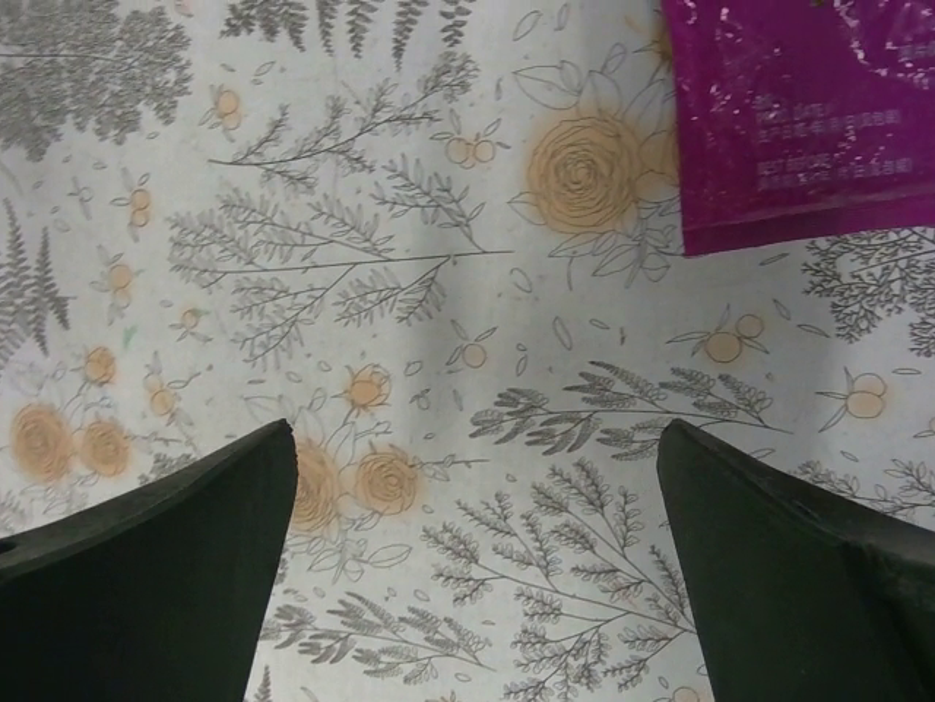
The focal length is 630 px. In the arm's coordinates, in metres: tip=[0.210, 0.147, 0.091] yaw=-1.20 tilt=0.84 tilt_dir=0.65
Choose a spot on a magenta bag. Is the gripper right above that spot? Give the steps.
Magenta bag: pixel (880, 113)
Spot straight below the gripper: (550, 389)
Offset right in the image ≈ 0.089 m
Offset up in the image ≈ 0.074 m
Image right, in the arm's axes = (cos(yaw), sin(yaw)) = (cos(-1.20), sin(-1.20)) = (0.362, -0.932)
Image up, in the arm's axes = (-sin(yaw), cos(yaw)) = (0.932, 0.362)
Move = offset right × image right + offset up × image up = 0.089 × (0.362, -0.932) + 0.074 × (0.932, 0.362) = (0.101, -0.056) m
Target = tip + move = (0.210, 0.147) + (0.101, -0.056) = (0.311, 0.091) m
Length of the move = √(0.101² + (-0.056)²) = 0.115 m
Lined up (within 0.02 m)? 0.115 ≥ 0.02, so no
